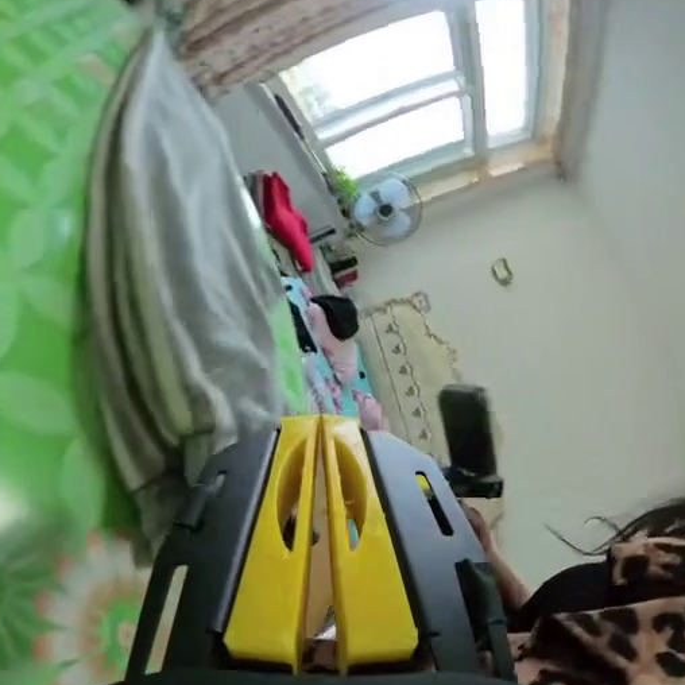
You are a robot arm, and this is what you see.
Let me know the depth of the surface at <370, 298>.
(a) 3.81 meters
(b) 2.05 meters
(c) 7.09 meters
a
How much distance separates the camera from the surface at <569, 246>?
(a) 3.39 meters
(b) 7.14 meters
a
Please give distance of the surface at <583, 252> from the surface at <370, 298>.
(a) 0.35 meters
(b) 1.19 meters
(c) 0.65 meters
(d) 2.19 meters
d
